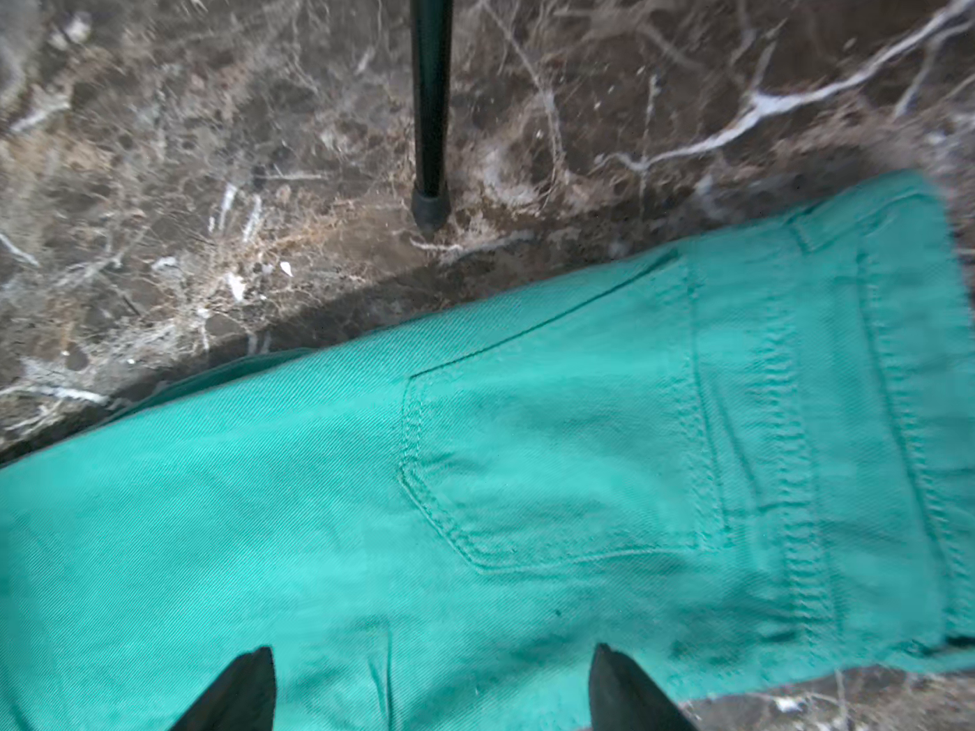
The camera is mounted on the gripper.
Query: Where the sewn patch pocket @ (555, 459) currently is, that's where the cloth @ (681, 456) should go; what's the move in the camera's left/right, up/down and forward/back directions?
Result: 4.4 centimeters to the left, 0.4 centimeters down, 2.8 centimeters forward.
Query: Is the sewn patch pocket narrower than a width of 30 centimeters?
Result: Yes.
